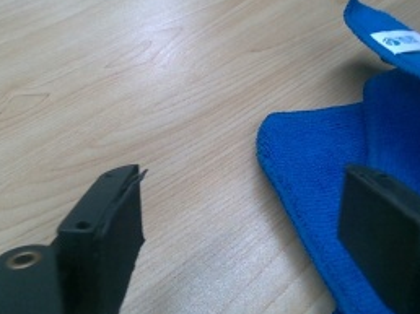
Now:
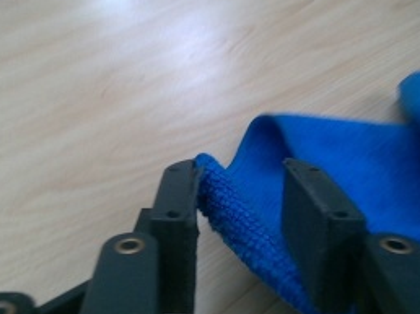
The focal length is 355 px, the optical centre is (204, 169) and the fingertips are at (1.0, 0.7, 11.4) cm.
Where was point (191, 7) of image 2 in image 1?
[117, 3]
